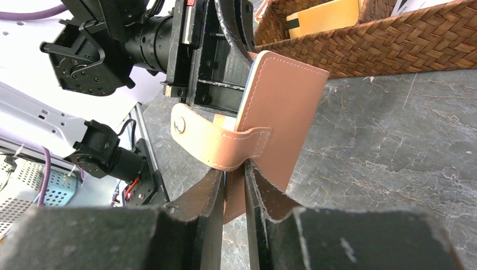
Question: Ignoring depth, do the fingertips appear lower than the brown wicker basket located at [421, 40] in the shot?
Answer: Yep.

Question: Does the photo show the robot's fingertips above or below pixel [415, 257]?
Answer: The robot's fingertips appear above pixel [415, 257] in the photo.

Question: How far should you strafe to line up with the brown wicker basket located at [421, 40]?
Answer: Maybe 167 millimetres to the right.

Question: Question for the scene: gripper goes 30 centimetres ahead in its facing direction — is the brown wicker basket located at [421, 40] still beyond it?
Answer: Nope.

